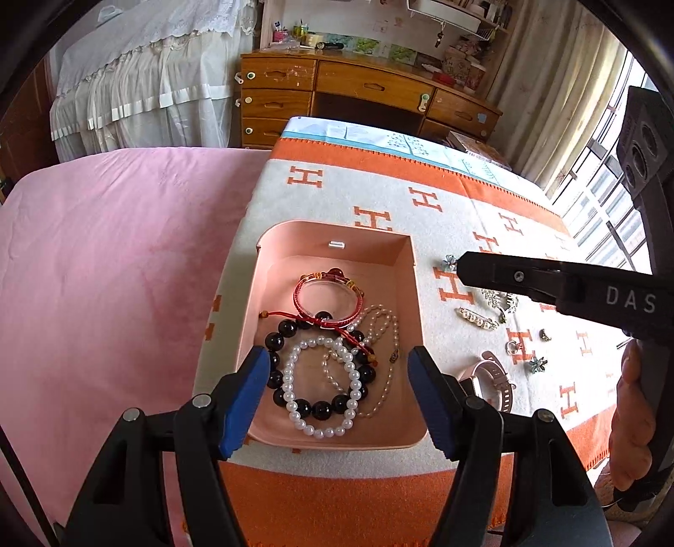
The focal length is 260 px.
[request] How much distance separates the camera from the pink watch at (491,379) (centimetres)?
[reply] approximately 21.3 cm
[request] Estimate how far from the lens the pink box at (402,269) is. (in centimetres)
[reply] approximately 23.4 cm
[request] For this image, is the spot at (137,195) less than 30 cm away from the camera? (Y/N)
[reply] N
